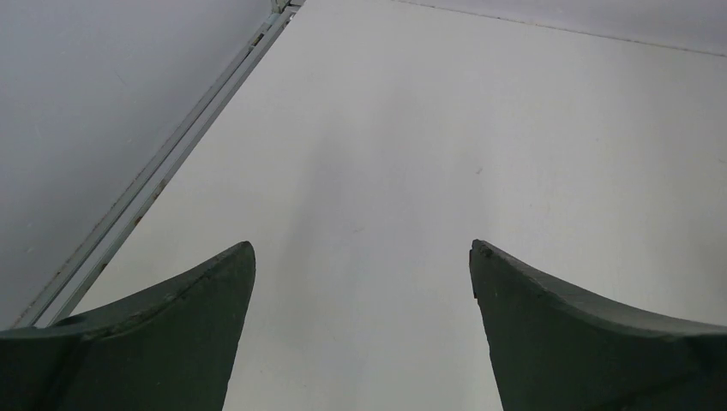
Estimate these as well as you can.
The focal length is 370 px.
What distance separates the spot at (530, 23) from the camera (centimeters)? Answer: 44.5
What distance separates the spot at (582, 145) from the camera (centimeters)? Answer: 33.2
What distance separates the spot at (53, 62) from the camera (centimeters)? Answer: 25.0
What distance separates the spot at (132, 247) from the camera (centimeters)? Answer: 27.6
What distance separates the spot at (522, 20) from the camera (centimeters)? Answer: 44.7
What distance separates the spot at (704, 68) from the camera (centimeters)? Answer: 39.6
